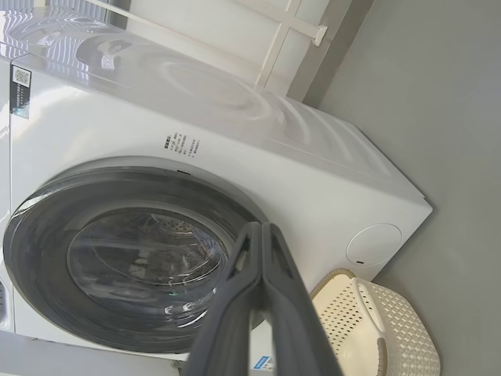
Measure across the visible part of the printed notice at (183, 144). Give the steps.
Actual span: about 4.5 cm
Edge pixels: (166, 138), (198, 150)
Apparent span = sqrt((198 - 166)^2 + (150 - 138)^2) = 34 px
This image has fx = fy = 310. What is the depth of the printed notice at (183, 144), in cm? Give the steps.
Distance = focal length * actual span / apparent span = 310 * 4.5 / 34 = 41.0 cm
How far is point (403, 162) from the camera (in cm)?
66.6
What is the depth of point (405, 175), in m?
0.653
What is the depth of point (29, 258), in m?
0.476
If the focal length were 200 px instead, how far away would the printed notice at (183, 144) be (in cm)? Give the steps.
Distance = focal length * actual span / apparent span = 200 * 4.5 / 34 = 26.5 cm
